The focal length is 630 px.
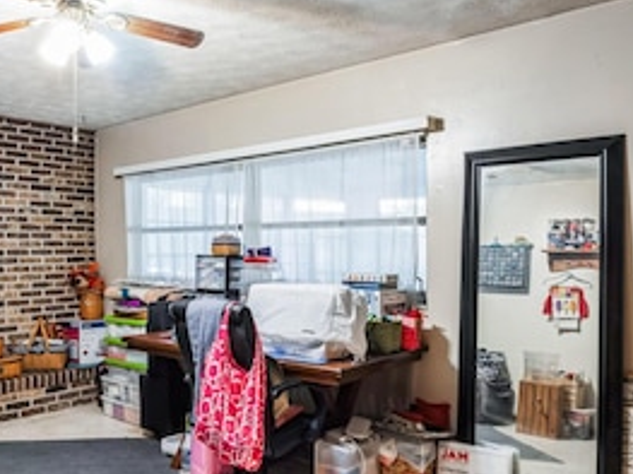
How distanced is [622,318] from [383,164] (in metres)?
1.42

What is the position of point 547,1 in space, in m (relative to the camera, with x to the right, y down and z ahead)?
(0.95, -1.01, 2.93)

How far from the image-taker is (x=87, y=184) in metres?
5.31

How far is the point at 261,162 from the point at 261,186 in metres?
0.16

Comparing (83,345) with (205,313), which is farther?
(83,345)

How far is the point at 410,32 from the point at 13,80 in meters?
2.38

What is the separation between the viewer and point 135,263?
504 centimetres

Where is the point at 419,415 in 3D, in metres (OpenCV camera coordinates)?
(0.49, 0.92, 3.38)

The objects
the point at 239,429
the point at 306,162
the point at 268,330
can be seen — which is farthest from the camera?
the point at 306,162

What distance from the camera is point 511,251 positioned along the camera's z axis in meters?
3.18

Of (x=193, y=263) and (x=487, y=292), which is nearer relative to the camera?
(x=487, y=292)

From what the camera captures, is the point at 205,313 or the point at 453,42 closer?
the point at 205,313

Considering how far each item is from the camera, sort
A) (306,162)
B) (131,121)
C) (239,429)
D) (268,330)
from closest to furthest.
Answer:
(239,429), (268,330), (306,162), (131,121)

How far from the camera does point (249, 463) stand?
8.86 feet

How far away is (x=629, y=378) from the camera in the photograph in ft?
9.54

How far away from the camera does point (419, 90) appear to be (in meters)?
3.54

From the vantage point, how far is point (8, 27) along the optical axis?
7.04 ft

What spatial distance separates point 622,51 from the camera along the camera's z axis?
297 cm

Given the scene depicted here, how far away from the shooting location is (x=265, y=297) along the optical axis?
343 centimetres

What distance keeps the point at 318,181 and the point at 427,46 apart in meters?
1.01

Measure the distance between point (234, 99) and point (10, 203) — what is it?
201 cm

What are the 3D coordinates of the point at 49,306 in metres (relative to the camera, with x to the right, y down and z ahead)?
(-2.27, 0.59, 4.99)

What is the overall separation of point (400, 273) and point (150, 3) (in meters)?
1.98
